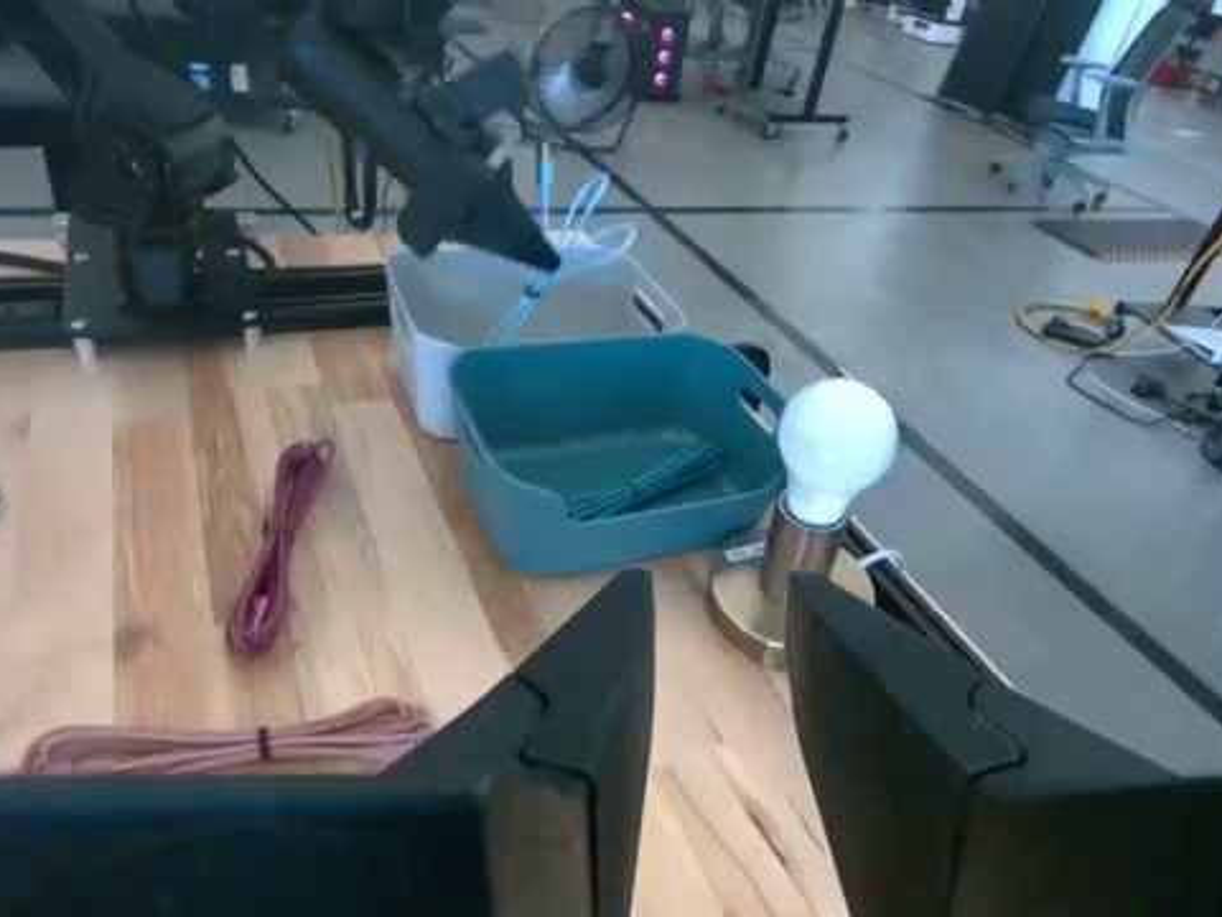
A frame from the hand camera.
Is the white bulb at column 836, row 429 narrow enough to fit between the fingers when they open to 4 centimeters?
nope
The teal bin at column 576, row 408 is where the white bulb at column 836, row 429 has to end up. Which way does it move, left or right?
left
